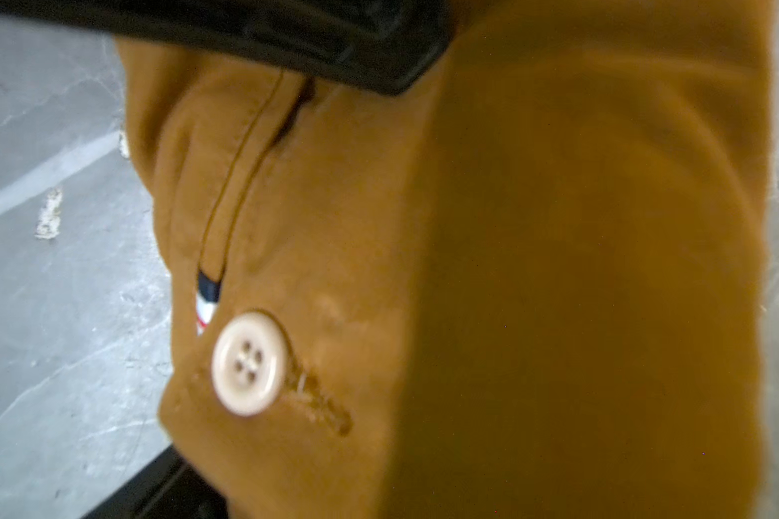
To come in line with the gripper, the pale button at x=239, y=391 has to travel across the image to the right.
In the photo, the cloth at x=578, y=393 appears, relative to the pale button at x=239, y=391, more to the right.
